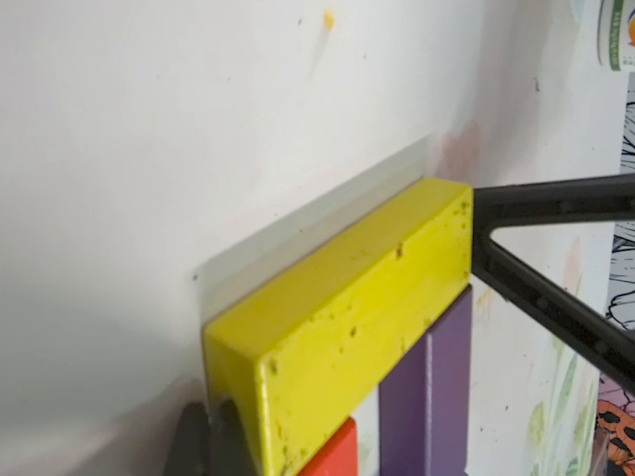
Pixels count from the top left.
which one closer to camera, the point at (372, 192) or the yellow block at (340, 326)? the yellow block at (340, 326)
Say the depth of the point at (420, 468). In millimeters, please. 163 millimeters
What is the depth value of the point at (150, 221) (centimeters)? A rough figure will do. 8 centimeters
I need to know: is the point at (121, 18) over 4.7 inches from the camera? no
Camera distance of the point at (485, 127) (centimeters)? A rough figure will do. 19 centimeters
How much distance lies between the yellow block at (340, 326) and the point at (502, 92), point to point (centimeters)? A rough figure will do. 13 centimeters
